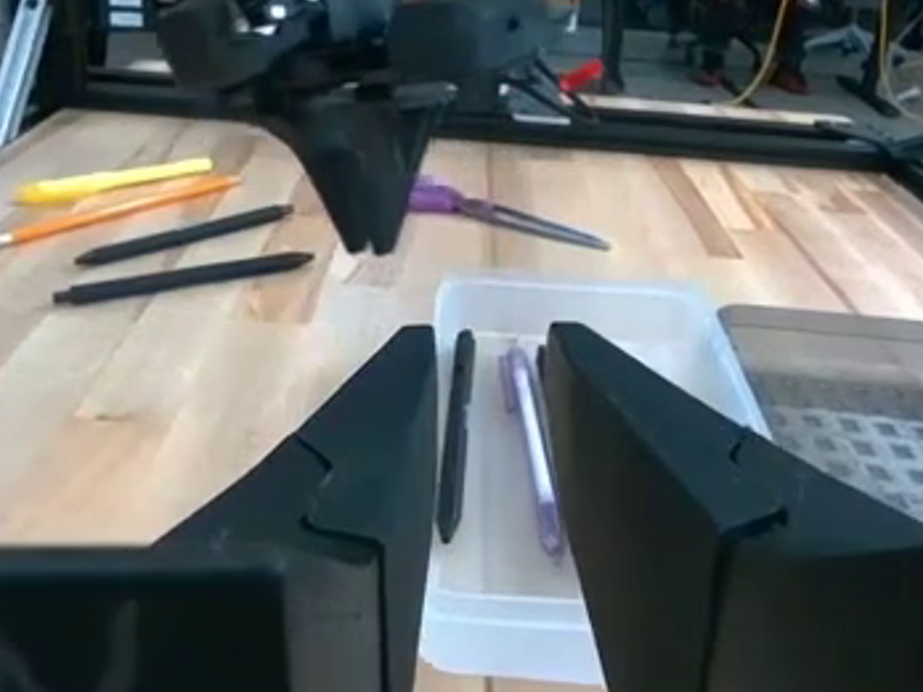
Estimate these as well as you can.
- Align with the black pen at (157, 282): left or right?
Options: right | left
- left
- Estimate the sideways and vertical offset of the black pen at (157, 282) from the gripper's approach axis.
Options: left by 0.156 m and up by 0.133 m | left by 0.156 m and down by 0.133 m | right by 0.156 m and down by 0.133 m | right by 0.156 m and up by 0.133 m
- left by 0.156 m and down by 0.133 m
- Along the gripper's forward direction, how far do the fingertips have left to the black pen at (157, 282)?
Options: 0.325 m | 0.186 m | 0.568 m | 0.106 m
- 0.325 m
